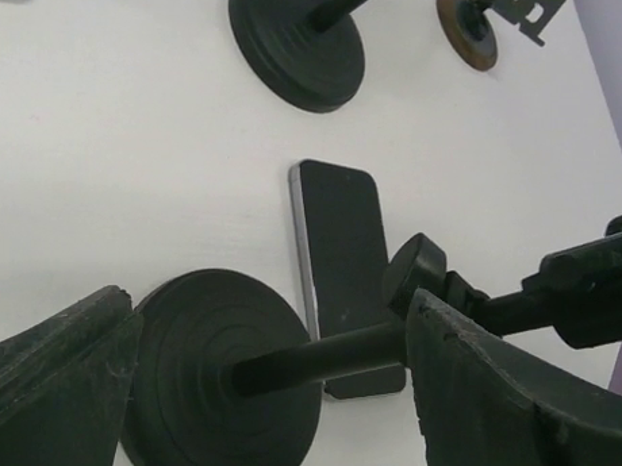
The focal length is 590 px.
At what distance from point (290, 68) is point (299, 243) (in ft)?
0.376

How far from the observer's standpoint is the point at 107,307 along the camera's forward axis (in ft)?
0.409

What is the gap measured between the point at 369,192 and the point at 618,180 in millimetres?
511

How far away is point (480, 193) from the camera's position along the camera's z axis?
0.515m

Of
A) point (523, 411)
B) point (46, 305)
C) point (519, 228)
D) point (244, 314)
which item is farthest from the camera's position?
point (519, 228)

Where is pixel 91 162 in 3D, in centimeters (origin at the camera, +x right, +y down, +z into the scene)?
(-10.6, -3.4, 27.7)

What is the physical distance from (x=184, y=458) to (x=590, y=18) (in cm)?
90.7

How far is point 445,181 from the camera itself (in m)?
0.483

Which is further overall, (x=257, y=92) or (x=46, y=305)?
(x=257, y=92)

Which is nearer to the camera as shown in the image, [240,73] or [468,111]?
[240,73]

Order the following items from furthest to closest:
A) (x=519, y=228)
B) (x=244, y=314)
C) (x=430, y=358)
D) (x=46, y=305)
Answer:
(x=519, y=228)
(x=244, y=314)
(x=46, y=305)
(x=430, y=358)

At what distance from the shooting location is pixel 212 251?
30.9cm

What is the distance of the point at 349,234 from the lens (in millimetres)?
371

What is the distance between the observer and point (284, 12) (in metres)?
0.383

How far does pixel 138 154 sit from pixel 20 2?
0.300 ft

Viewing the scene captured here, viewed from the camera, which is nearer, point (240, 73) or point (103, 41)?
point (103, 41)

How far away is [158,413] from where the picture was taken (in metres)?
0.253

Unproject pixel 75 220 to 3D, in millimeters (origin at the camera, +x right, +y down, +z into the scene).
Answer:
(-108, -6, 263)

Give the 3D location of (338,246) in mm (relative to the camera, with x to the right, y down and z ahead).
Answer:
(16, 8, 362)

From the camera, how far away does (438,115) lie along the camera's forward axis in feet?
1.669

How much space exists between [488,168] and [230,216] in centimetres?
30.2

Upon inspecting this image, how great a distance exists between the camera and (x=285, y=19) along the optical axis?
1.253ft

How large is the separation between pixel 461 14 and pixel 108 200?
1.430 feet
